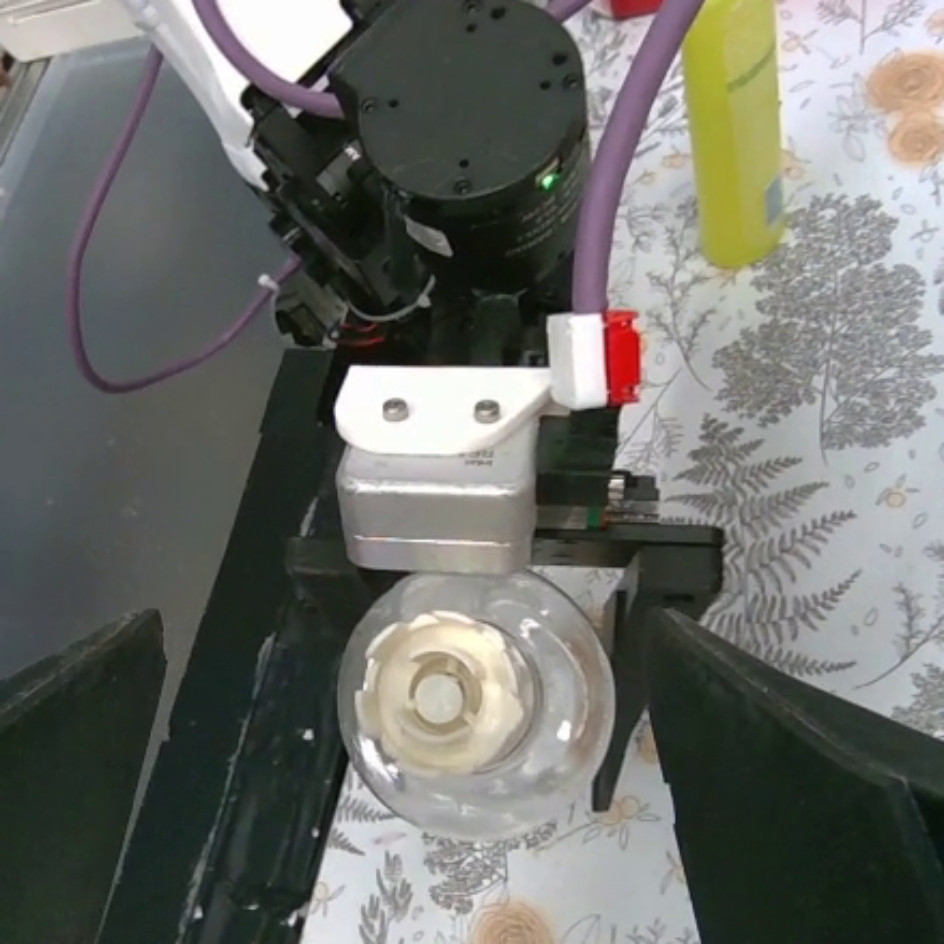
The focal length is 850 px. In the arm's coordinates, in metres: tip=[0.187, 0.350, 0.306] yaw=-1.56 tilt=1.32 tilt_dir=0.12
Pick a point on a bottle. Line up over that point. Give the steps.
Bottle: at (732, 41)
Where the gripper would land: (428, 651)
Gap right in the picture ≈ 0.090 m
Gap up in the picture ≈ 0.279 m
Picture right, in the arm's axes = (cos(yaw), sin(yaw)) = (cos(-1.56), sin(-1.56)) = (0.011, -1.000)
Picture up, in the arm's axes = (-sin(yaw), cos(yaw)) = (1.000, 0.011)
Move = gap right × picture right + gap up × picture up = 0.090 × (0.011, -1.000) + 0.279 × (1.000, 0.011) = (0.280, -0.087) m
New position = tip + move = (0.187, 0.350) + (0.280, -0.087) = (0.467, 0.263) m
Length of the move = √(0.280² + (-0.087)²) = 0.293 m
Already lined up (within 0.02 m)? 0.293 ≥ 0.02, so no
